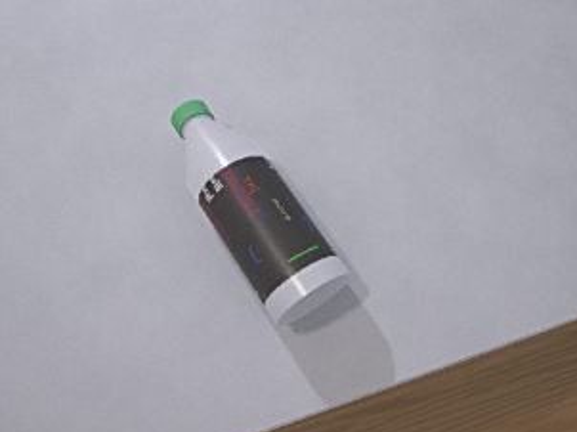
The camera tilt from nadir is 22°.
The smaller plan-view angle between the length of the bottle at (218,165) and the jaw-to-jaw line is 56°.
